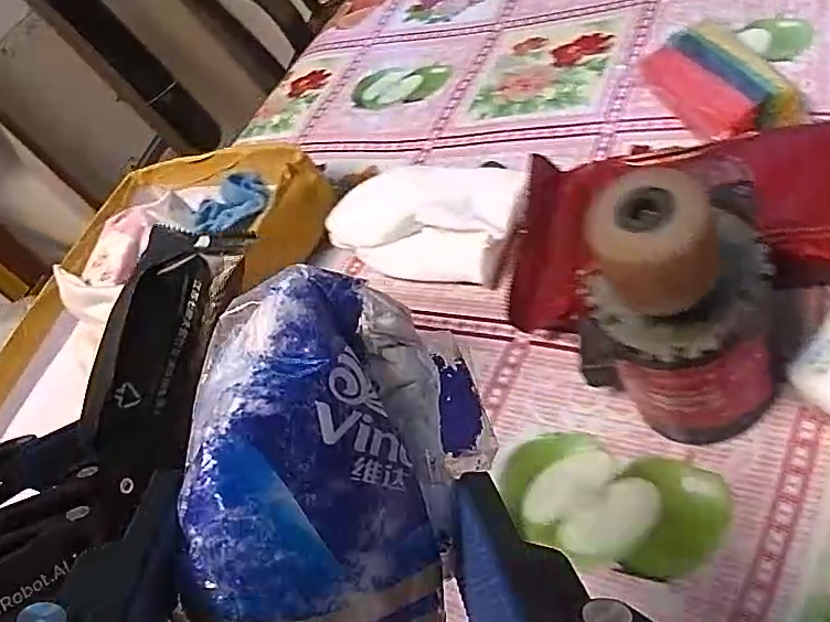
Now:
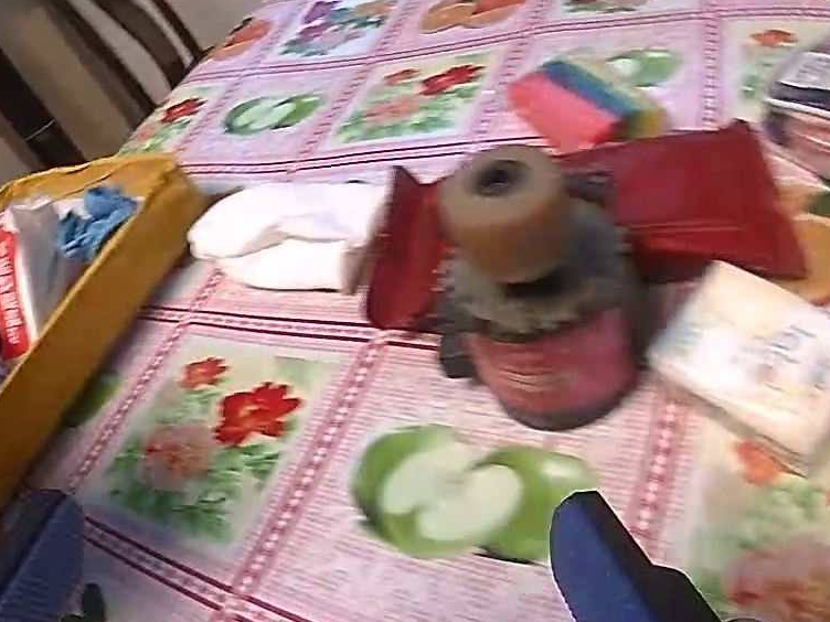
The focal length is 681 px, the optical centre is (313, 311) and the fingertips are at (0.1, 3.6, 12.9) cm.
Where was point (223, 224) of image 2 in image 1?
[359, 212]
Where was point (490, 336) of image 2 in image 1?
[637, 363]
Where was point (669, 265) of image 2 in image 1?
[809, 269]
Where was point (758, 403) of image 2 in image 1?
out of view
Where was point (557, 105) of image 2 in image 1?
[692, 85]
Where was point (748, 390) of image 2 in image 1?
out of view
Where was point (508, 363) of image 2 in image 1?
[652, 385]
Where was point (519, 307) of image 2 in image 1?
[665, 334]
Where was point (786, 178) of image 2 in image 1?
out of view
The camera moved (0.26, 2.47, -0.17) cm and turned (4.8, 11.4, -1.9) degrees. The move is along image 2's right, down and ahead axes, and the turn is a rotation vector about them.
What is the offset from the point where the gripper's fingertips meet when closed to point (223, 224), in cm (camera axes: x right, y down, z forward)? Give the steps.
In image 1: (359, 212)
Lens distortion: small
With the camera's turn undone = (359, 212) rotated by (-4.8, -11.4, 1.9) degrees = (225, 269)
Disparity in y = 269 − 224 = 45 px
Pixels from centre = 269 − 311 = -42 px
Depth = (focal length × move down − pixels from centre × move ahead) ÷ disparity = (681 × 2.47 − (-42) × (-0.17)) ÷ 45 = (1682.07 − 7.14) ÷ 45 = 1674.93 ÷ 45 = 37.2 cm
Right of the camera = (x − centre x) × depth ÷ focal length = (223 − 313) × 37.2 ÷ 681 = -4.9 cm
Down from the camera = (y − centre y) × depth ÷ focal length = (224 − 311) × 37.2 ÷ 681 = -4.8 cm
Offset = (right, down, depth) − fingertips = (-4.9, -4.8, 37.2) − (0.1, 3.6, 12.9) = (-5.0, -8.4, 24.3) cm
Is that point where the fingertips would close? no
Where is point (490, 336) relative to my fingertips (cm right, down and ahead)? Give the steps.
In image 1: (637, 363)
Lens distortion: significant, but it mostly cancels in the depth
With the camera's turn undone = (637, 363) rotated by (-4.8, -11.4, 1.9) degrees = (483, 423)
Disparity in y = 423 − 336 = 87 px
Pixels from centre = 423 − 311 = 112 px
Depth = (focal length × move down − pixels from centre × move ahead) ÷ disparity = (681 × 2.47 − 112 × (-0.17)) ÷ 87 = (1682.07 − (-19.04)) ÷ 87 = 1701.11 ÷ 87 = 19.6 cm
Right of the camera = (x − centre x) × depth ÷ focal length = (490 − 313) × 19.6 ÷ 681 = 5.1 cm
Down from the camera = (y − centre y) × depth ÷ focal length = (336 − 311) × 19.6 ÷ 681 = 0.7 cm
Offset = (right, down, depth) − fingertips = (5.1, 0.7, 19.6) − (0.1, 3.6, 12.9) = (5.0, -2.9, 6.7) cm
Is that point where the fingertips would close? no
